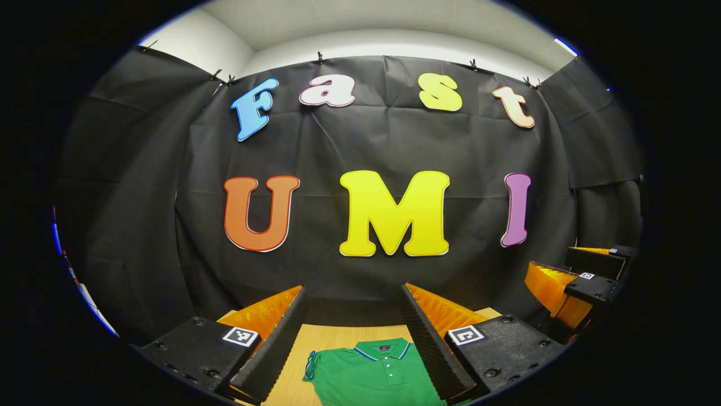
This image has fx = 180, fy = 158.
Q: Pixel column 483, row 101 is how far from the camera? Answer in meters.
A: Approximately 0.453 metres.
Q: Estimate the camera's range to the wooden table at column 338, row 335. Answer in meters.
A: It's 0.405 metres away.
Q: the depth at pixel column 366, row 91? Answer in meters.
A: Depth: 0.450 metres.
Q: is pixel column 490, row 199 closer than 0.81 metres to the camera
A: yes
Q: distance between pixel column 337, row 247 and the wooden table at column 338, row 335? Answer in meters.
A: Roughly 0.322 metres.
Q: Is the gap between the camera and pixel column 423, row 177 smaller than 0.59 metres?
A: yes
